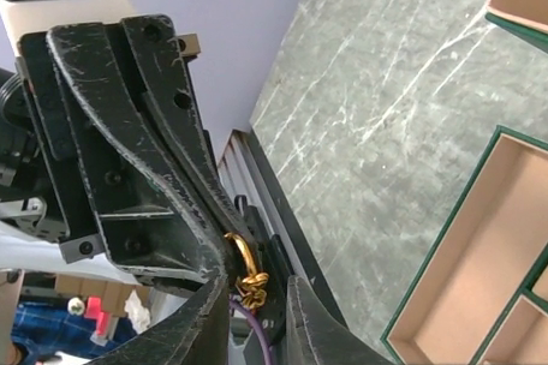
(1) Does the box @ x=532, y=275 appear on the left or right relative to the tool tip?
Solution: right
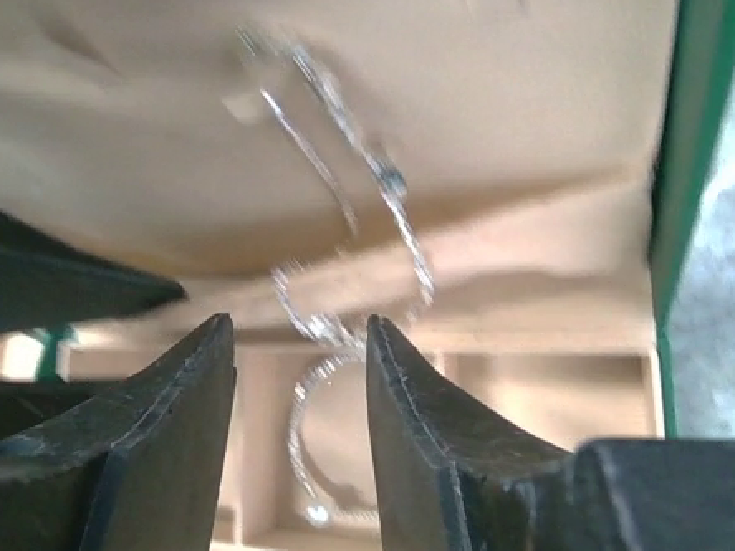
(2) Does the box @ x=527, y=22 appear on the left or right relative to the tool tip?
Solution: right
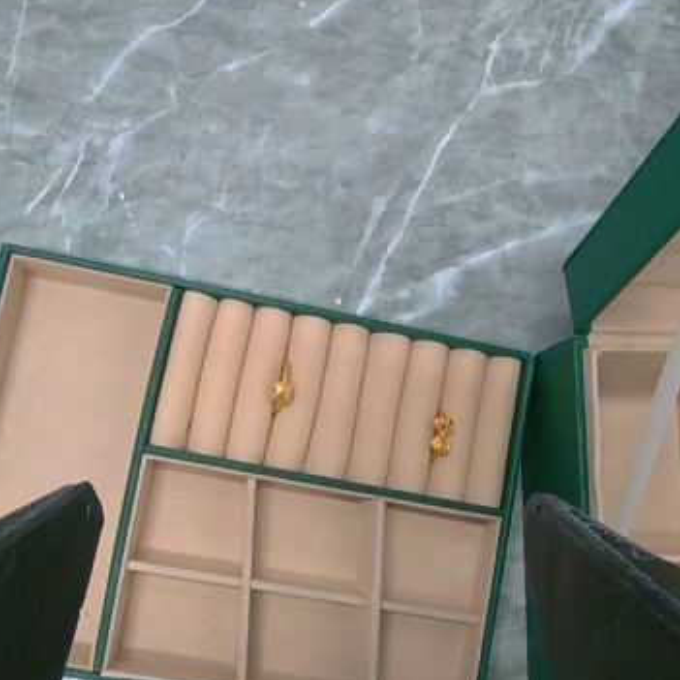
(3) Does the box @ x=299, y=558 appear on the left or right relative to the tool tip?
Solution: left
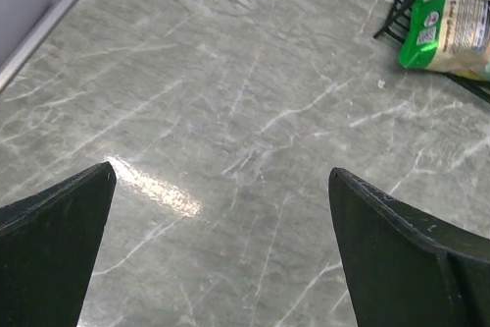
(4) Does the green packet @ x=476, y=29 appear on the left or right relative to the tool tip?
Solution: right
